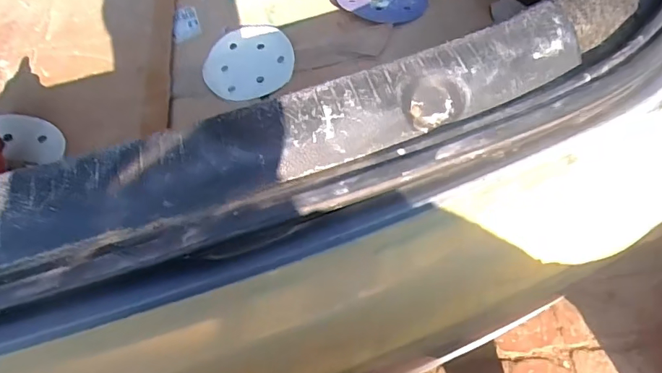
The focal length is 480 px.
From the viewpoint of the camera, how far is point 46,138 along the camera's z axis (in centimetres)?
54.9

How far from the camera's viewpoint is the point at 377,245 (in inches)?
11.69

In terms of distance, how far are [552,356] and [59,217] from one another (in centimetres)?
85.8

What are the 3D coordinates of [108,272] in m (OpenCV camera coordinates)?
(-0.121, 0.047, 0.262)

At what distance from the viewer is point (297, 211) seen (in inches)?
10.96

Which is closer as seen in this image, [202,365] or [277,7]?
[202,365]

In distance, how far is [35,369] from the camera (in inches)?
10.90

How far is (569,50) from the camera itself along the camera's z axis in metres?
0.33

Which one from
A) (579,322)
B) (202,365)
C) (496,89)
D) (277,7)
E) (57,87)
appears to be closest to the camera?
(202,365)

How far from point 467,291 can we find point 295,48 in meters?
0.40

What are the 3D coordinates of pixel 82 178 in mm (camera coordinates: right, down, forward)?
(-150, -5, 290)

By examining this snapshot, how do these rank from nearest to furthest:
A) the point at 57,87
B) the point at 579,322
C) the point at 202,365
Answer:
the point at 202,365
the point at 57,87
the point at 579,322

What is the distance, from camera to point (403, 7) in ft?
2.03

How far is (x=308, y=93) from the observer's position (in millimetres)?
317

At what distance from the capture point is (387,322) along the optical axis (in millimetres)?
297

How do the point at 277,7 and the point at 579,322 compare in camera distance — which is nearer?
the point at 277,7

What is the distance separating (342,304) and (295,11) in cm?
50.3

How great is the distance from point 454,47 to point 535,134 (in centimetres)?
8.1

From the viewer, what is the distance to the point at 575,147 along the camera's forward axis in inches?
12.71

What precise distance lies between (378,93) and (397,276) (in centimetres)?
11.8

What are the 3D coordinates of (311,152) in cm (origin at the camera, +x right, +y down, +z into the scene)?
(-1.2, -2.2, 30.3)

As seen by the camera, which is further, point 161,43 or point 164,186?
point 161,43

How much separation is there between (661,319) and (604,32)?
2.501ft
